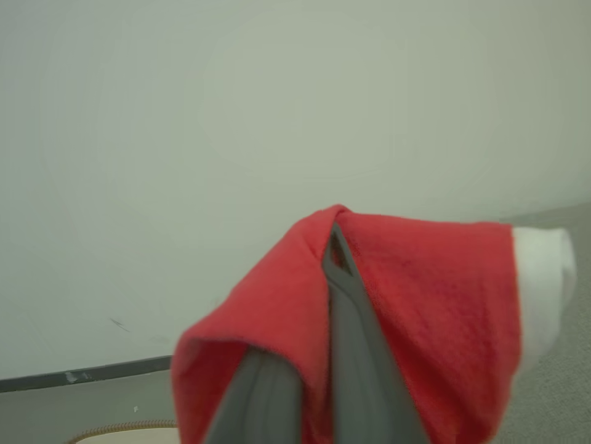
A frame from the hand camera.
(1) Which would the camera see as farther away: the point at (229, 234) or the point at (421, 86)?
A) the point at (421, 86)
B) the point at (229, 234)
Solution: B
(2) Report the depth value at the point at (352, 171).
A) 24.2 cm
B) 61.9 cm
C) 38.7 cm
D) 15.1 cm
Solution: B
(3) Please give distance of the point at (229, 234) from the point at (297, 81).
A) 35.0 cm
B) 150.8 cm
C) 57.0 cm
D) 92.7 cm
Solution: A
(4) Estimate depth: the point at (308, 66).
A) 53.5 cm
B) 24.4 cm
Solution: A
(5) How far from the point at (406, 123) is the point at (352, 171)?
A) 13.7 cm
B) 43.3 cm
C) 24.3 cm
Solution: A
